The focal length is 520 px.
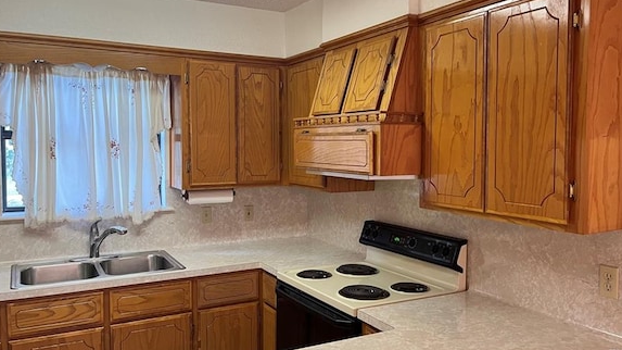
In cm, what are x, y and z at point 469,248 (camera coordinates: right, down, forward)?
(75, 35, 246)

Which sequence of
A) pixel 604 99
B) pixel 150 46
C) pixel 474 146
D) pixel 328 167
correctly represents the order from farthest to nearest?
pixel 150 46, pixel 328 167, pixel 474 146, pixel 604 99

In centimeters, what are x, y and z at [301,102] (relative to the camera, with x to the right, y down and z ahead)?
(-6, -47, 337)

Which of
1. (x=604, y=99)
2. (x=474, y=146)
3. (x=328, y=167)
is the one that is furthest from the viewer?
(x=328, y=167)

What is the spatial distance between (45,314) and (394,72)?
81.3 inches

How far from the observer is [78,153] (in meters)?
3.17

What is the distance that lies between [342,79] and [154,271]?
1.63 meters

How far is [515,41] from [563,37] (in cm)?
20

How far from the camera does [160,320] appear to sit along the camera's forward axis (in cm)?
290

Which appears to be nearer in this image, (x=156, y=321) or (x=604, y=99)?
(x=604, y=99)

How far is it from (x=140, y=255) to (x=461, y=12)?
2.41 meters

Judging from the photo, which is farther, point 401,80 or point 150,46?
point 150,46

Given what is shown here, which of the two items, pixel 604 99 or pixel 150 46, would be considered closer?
pixel 604 99

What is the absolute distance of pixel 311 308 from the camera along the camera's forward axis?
8.22 ft

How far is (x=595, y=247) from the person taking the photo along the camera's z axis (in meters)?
1.91

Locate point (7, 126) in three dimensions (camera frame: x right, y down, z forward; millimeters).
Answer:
(-1713, -272, 2972)

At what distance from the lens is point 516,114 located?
1862mm

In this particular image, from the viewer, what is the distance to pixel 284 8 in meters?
3.51

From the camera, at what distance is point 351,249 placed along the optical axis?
11.2 ft

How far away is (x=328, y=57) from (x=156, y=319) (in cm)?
174

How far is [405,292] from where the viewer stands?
2448 millimetres

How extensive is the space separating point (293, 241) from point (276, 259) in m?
0.57

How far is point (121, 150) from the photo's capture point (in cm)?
329
